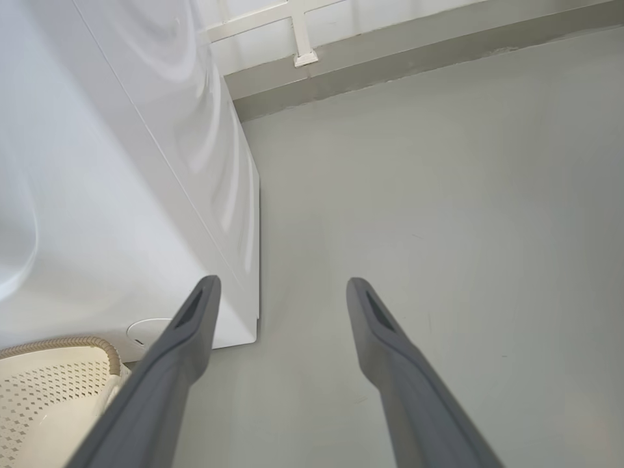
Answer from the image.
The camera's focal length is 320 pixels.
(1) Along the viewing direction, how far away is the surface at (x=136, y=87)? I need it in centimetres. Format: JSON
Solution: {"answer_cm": 24.1}
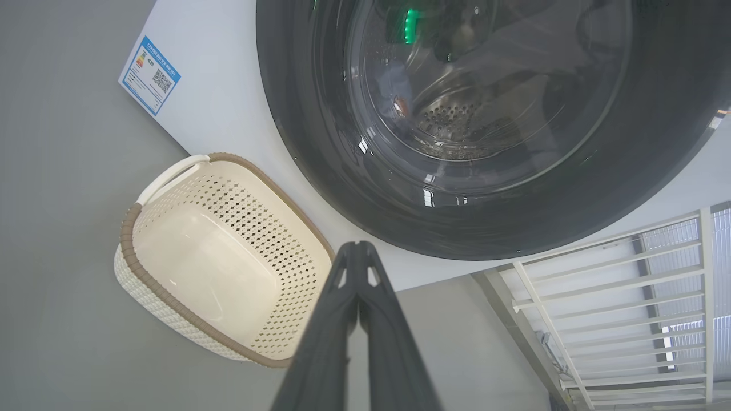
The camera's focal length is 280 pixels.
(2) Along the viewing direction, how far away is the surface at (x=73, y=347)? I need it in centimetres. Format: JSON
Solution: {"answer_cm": 28.2}
